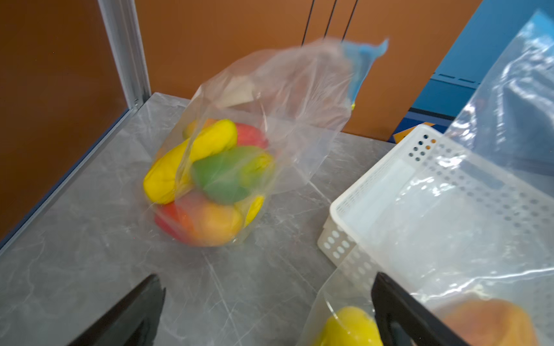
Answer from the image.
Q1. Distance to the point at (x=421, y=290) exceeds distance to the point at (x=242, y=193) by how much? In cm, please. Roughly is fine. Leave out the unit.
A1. 9

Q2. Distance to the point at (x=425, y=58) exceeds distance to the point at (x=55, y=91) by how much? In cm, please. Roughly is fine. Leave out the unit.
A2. 14

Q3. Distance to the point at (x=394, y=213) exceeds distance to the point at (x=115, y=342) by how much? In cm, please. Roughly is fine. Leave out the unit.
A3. 32

